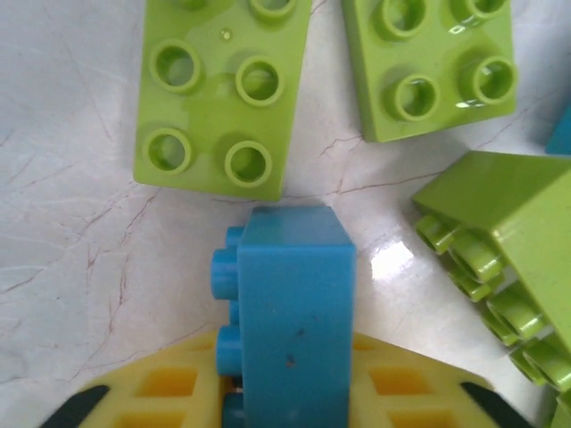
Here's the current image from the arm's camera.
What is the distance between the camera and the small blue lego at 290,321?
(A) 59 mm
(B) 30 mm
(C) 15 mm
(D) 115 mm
A
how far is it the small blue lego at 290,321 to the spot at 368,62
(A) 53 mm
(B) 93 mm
A
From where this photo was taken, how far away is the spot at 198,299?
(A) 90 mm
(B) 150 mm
A
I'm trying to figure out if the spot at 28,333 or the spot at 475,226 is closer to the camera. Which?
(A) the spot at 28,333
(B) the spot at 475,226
B
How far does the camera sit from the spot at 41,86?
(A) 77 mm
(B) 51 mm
A
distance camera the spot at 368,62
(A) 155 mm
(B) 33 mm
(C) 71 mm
C
